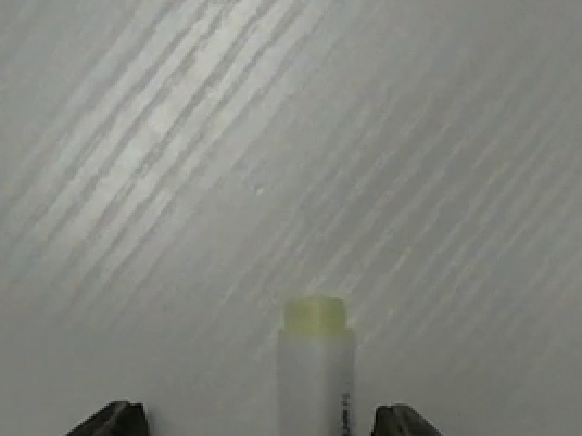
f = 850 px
estimated 3D distance, the surface at (14, 207) to the surface at (114, 1) = 3.7 centimeters
range the surface at (131, 72) to the surface at (3, 22) = 2.2 centimeters
distance from the surface at (309, 250) to the surface at (31, 298) = 4.6 centimeters
measured depth of the surface at (3, 22) = 14.2 centimeters
the surface at (131, 72) depth (from camera) = 14.2 centimeters
distance camera to the surface at (309, 250) = 14.1 centimeters
